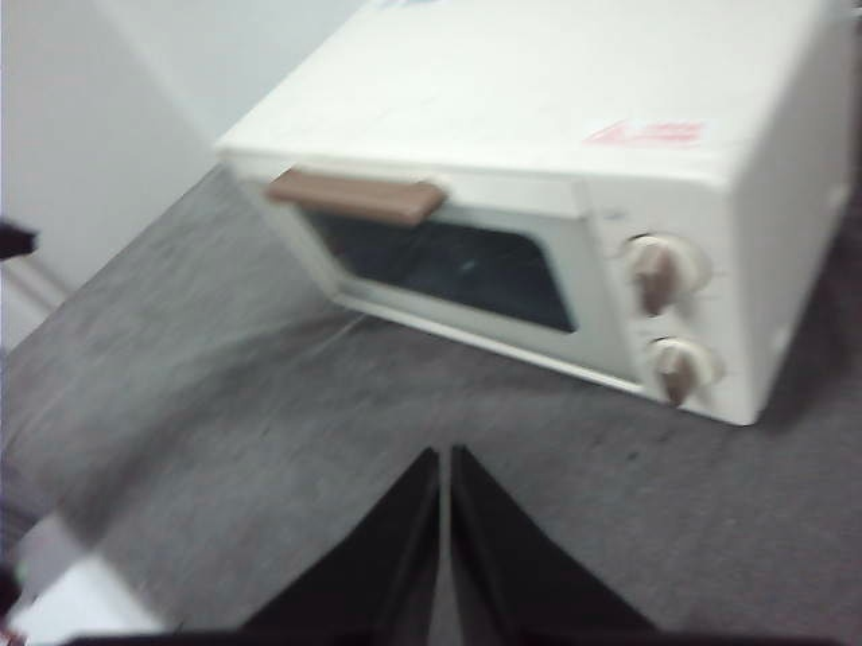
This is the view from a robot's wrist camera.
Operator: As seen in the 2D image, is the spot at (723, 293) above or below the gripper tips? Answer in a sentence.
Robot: The spot at (723, 293) appears above the gripper tips in the 2D image.
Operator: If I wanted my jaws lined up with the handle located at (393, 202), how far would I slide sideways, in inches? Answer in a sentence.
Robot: To be in line with the handle located at (393, 202), the fingertips should slide 1.0in left.
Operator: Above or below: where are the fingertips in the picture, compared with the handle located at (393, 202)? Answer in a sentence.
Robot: The fingertips appear below the handle located at (393, 202) in the picture.
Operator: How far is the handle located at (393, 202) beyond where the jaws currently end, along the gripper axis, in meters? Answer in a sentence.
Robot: For the fingertips to be even with the handle located at (393, 202), the arm must advance 0.226m.
